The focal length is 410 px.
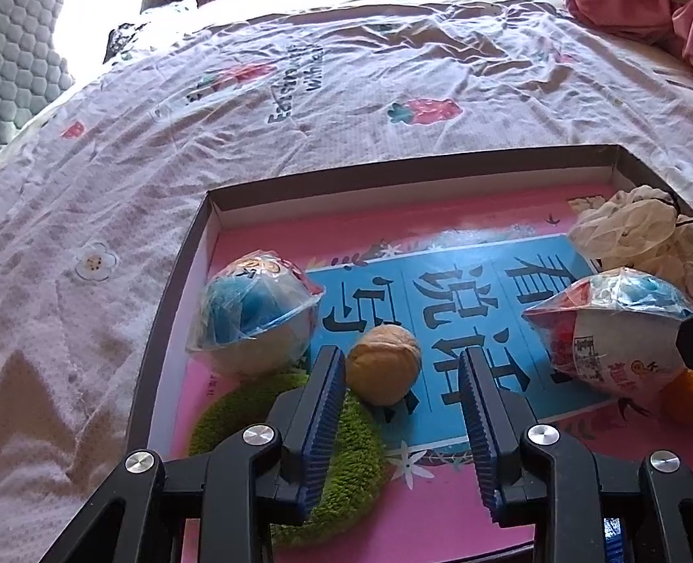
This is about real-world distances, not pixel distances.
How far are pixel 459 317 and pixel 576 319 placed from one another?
0.069 m

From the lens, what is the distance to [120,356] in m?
0.205

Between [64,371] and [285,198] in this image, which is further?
[285,198]

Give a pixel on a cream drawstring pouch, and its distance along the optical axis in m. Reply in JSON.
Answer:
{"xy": [643, 236], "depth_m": 0.156}

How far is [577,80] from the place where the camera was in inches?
15.66

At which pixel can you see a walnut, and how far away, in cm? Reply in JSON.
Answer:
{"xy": [383, 369], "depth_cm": 15.1}

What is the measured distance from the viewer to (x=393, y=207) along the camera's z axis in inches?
10.41

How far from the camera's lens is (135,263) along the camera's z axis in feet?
0.842

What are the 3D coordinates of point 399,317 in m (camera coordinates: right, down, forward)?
(0.026, 0.018, 0.202)

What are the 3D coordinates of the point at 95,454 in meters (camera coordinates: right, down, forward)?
(-0.133, 0.090, 0.168)

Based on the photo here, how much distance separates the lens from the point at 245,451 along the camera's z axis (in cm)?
7.9

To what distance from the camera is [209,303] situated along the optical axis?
0.498 feet

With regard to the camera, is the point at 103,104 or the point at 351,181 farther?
the point at 103,104

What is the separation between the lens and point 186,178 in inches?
12.68

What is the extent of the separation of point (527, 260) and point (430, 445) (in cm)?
12.2

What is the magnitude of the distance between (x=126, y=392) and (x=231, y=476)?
15.0cm

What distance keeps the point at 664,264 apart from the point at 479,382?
133 mm

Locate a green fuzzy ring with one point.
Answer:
(356,466)

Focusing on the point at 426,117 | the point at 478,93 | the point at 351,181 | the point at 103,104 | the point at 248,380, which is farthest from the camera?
the point at 103,104

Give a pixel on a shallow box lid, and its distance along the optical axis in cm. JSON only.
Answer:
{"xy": [413, 175], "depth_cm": 26.0}

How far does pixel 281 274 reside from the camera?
167 mm
